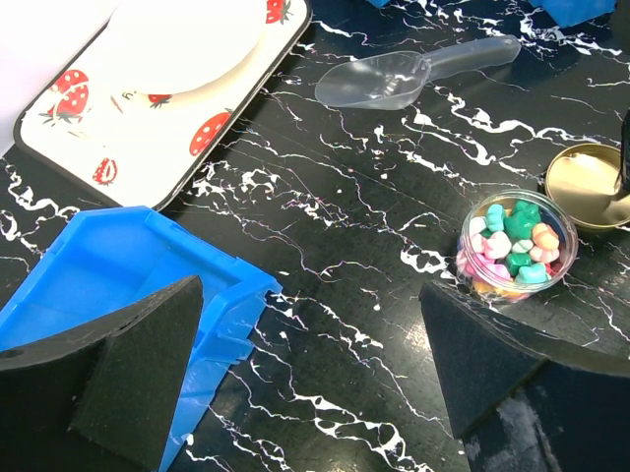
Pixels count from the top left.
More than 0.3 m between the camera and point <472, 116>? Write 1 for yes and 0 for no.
1
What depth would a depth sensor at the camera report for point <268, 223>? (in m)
Approximately 0.400 m.
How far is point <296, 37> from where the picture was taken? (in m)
It's 0.464 m away.
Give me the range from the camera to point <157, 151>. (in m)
Close to 0.447 m.
